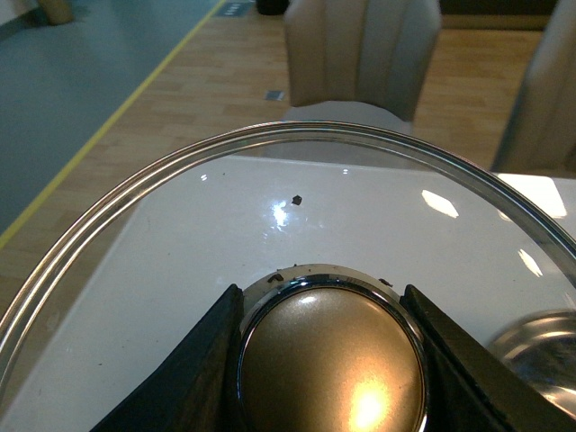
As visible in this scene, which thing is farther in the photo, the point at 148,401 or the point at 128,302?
the point at 128,302

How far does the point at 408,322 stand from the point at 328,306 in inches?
0.72

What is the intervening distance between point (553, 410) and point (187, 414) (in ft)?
0.203

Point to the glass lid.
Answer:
[297,180]

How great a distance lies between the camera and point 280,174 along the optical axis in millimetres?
628

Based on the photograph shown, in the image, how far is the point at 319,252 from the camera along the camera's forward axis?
0.501 m

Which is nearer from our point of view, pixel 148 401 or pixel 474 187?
pixel 148 401

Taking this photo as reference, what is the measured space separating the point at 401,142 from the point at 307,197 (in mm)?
423

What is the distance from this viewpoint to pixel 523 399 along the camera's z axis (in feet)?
0.204

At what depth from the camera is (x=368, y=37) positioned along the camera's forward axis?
97.4 cm

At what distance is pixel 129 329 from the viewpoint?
429 millimetres

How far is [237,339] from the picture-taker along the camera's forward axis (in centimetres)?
8.2

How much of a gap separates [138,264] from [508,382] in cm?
50.1

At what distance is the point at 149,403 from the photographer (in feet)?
0.197

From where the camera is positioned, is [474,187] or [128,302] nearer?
[474,187]

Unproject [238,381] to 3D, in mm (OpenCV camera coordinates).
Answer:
(-10, 33, 74)

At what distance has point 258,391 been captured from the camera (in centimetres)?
7.4

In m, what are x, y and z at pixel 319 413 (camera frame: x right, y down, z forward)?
(0.007, 0.039, 0.072)
